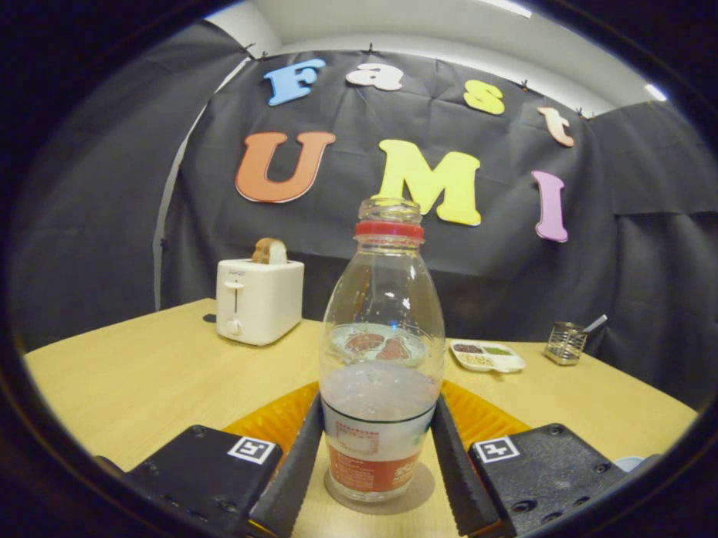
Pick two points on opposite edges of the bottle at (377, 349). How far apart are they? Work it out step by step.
Physical size ~ 5.5 cm
Endpoints: (320, 349), (443, 349)
Size in the image = 443 - 320 = 123 px
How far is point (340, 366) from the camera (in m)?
0.102
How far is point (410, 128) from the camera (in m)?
0.693
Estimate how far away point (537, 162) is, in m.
0.722
